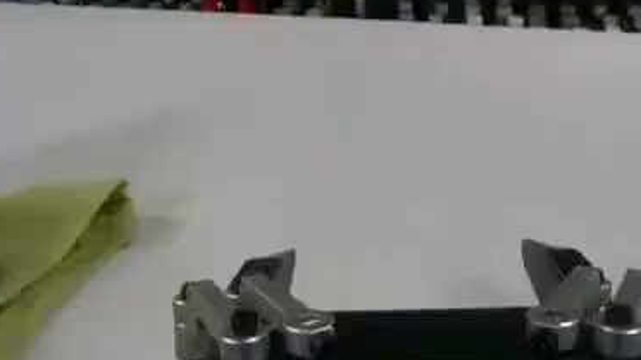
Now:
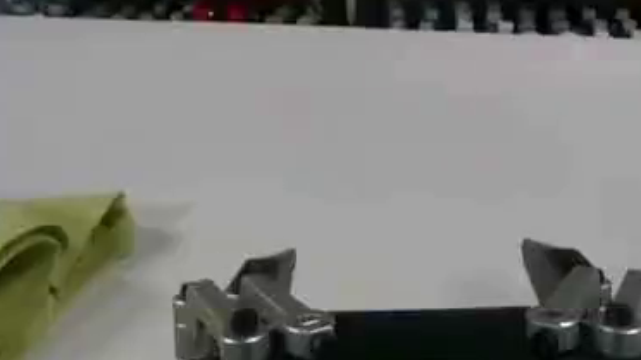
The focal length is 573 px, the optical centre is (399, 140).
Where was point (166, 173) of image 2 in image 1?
[168, 164]
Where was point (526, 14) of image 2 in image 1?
[537, 9]
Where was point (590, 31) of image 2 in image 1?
[601, 27]
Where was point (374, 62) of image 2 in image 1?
[381, 55]
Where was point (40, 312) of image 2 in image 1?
[38, 302]
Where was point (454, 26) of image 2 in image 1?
[463, 20]
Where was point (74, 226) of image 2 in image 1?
[74, 214]
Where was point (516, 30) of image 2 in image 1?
[526, 24]
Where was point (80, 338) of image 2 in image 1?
[77, 329]
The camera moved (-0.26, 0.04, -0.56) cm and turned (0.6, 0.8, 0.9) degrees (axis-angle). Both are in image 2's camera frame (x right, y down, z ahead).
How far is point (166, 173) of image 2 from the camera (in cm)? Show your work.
In image 1: (168, 164)
Lens distortion: small
Corrected for the turn = (168, 164) rotated by (-0.6, -0.8, -0.9) degrees = (159, 174)
Parallax in x = 159 - 166 = -7 px, too small to triangulate
Depth ≈ 41.6 cm
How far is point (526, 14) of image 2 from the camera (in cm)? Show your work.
In image 1: (537, 9)
Lens distortion: small
Corrected for the turn = (537, 9) rotated by (-0.6, -0.8, -0.9) degrees = (526, 14)
Parallax in x = 526 - 526 = 0 px, too small to triangulate
Depth ≈ 126.5 cm
